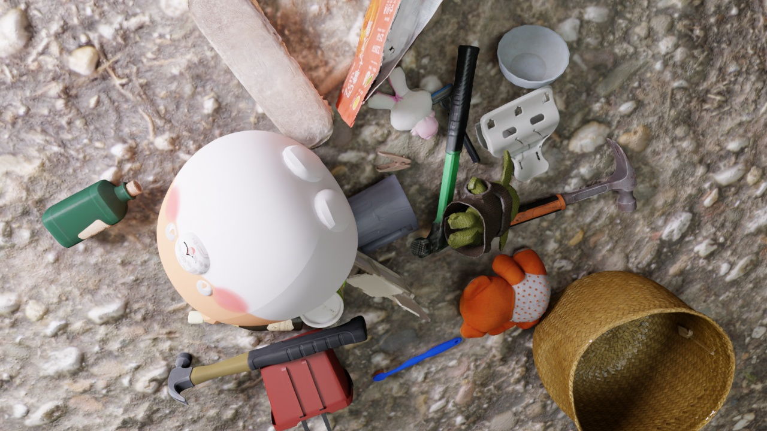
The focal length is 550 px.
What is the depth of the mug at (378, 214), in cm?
88.8
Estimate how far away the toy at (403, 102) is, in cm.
84.3
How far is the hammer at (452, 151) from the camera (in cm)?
84.6
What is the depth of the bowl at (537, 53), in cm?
83.5
